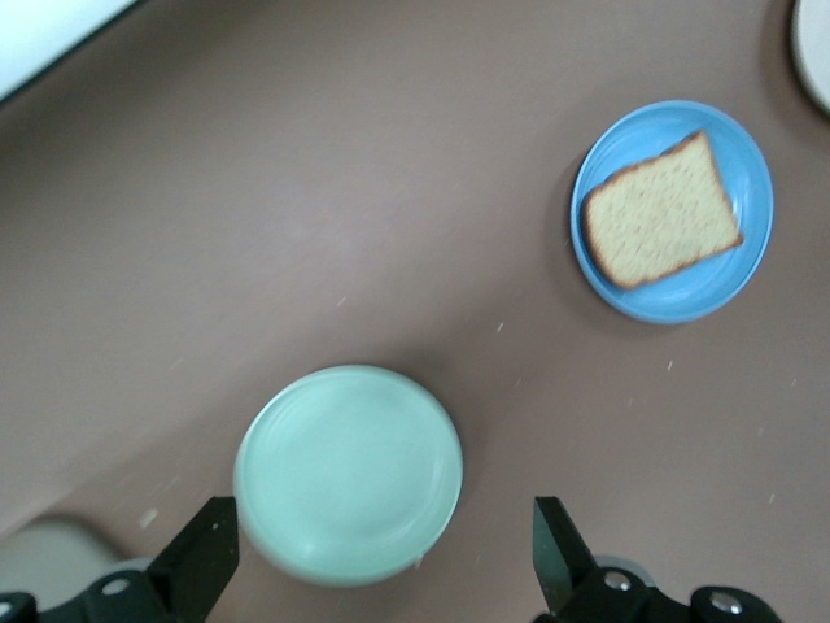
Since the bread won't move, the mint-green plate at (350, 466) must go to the right in the image to meet it.
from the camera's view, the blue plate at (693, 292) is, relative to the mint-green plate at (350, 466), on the right.
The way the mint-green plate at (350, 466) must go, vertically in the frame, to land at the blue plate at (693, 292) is up.
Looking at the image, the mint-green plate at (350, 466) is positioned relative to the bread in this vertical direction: down.
